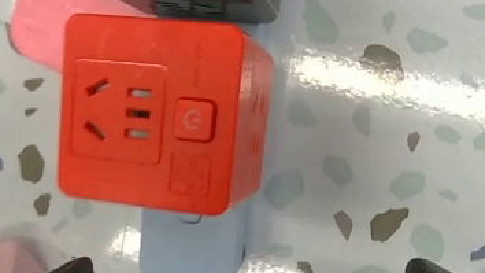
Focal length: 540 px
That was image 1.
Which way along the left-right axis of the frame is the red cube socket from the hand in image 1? Left.
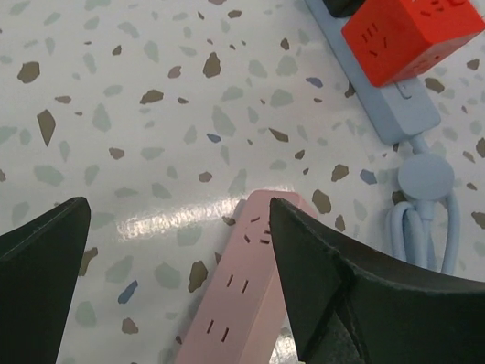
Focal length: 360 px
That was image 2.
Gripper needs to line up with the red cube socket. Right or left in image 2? Right.
